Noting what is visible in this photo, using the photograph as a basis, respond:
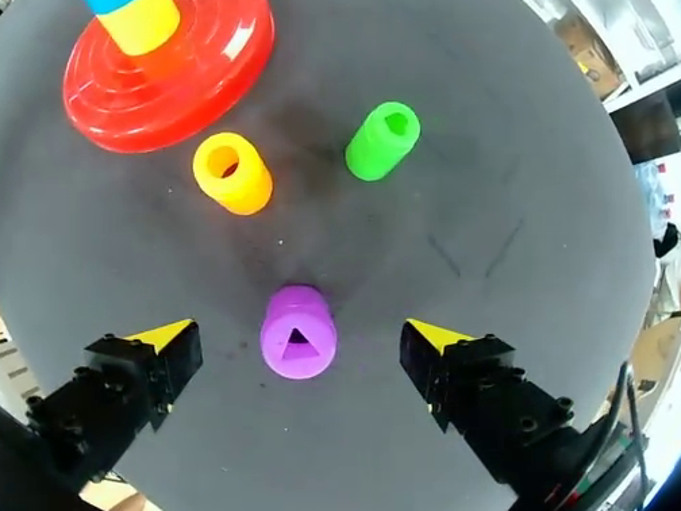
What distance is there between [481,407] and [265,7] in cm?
23.1

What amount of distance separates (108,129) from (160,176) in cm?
4.8

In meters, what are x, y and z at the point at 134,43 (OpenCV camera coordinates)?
(-0.124, -0.127, 0.103)

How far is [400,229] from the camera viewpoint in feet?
0.56

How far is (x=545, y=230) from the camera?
19.1 cm

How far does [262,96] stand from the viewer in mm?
153

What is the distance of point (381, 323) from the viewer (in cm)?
17.1

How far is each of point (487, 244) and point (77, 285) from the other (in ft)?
0.96

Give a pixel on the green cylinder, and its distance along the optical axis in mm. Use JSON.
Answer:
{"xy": [383, 139], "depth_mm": 113}

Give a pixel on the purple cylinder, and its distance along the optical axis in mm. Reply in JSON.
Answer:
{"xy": [297, 333], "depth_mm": 111}

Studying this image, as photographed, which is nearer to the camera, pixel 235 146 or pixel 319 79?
pixel 235 146

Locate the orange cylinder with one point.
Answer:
(231,173)

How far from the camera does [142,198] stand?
0.474ft

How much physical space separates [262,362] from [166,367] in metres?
0.10

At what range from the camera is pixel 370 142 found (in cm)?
12.2

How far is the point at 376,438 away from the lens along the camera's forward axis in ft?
0.58

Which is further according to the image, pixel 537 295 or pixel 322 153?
pixel 537 295

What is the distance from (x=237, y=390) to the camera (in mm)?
160

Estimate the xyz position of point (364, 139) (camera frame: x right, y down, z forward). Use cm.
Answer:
(1.2, -5.4, 12.7)

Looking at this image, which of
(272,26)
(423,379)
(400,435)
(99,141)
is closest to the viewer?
(423,379)
